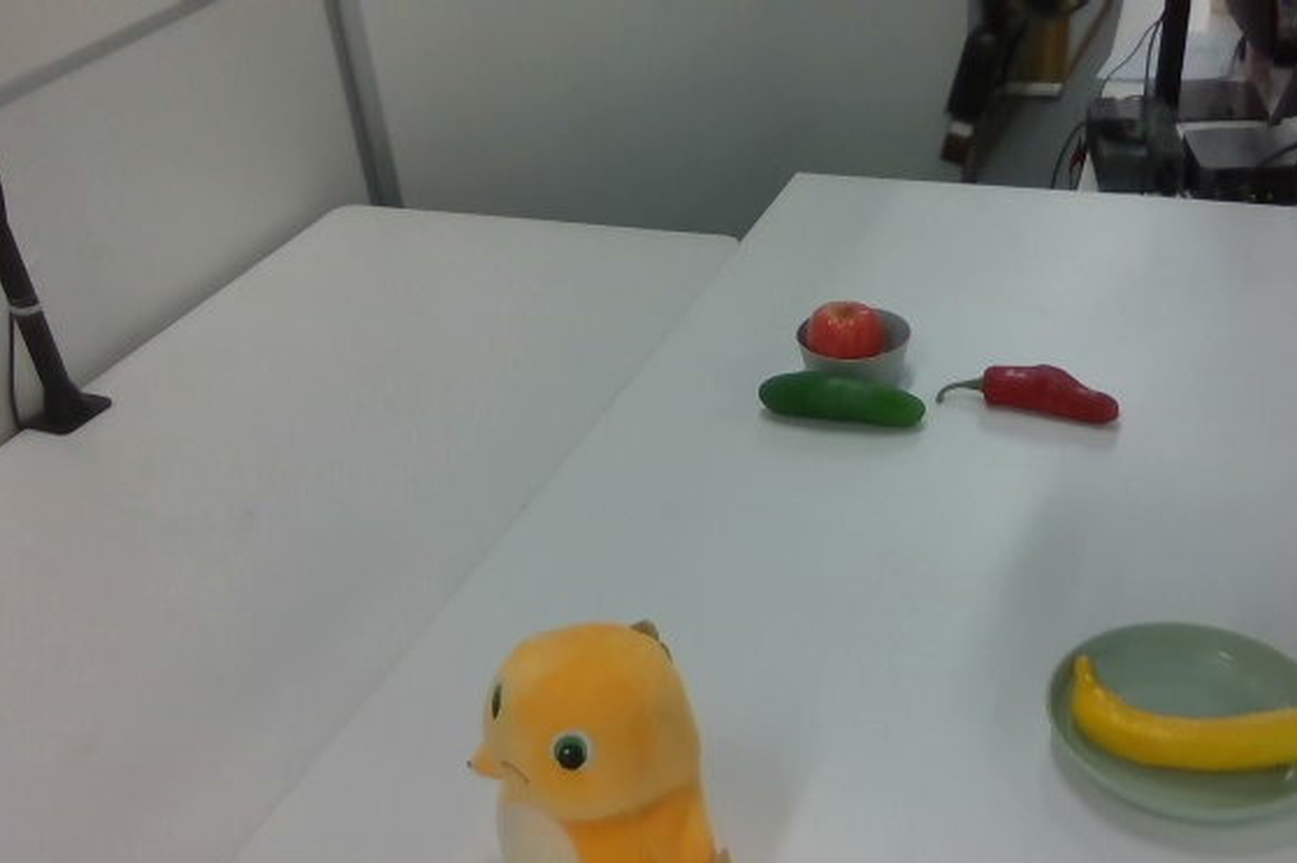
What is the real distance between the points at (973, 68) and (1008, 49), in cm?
4.1
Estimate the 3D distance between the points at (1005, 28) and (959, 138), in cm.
8.4
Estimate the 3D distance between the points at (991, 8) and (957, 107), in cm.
7.3
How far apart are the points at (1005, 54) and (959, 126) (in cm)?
6.1
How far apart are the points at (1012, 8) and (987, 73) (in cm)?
5.1
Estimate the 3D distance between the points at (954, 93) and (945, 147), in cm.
5.7
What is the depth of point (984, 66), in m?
1.029
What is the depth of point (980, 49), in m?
1.026
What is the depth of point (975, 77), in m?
1.035
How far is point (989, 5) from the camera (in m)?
1.036
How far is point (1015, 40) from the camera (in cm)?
106.3
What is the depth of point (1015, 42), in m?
1.062
